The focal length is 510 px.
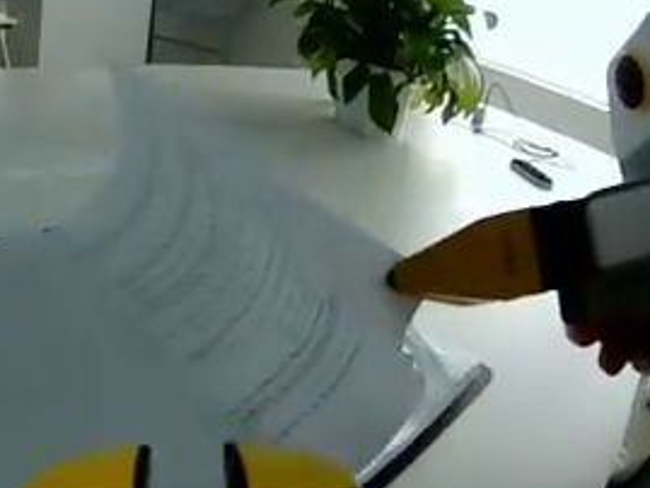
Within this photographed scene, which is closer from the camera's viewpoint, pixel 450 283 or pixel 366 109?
pixel 450 283

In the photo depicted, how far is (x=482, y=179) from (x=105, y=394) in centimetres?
74.1

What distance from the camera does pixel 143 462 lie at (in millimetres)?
96

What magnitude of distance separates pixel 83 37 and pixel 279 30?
120.2 centimetres

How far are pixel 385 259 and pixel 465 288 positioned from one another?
34 mm

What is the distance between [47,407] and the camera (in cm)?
22.1

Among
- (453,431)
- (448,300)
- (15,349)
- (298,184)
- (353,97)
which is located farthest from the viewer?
(353,97)

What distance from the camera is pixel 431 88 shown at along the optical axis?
92.3 centimetres

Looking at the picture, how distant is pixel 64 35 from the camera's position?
94.32 inches

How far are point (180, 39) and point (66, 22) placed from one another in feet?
3.884

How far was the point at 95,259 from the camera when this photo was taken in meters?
0.335

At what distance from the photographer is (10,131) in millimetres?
558

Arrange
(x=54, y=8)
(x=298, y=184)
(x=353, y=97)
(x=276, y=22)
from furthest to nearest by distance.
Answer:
(x=276, y=22), (x=54, y=8), (x=353, y=97), (x=298, y=184)

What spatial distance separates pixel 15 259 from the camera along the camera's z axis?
315 mm

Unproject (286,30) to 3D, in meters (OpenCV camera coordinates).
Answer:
(-0.192, -1.307, 2.935)

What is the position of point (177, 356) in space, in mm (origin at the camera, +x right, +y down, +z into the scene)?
(-82, 65, 276)

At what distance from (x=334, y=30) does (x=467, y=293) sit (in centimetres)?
80.1

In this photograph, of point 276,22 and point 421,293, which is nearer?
point 421,293

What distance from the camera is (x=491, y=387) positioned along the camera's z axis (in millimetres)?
346

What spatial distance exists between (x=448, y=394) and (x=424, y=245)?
244 millimetres

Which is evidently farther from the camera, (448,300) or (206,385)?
(206,385)

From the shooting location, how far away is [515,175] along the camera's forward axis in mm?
948

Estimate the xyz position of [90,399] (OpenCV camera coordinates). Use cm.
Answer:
(-11.7, 8.3, 23.4)
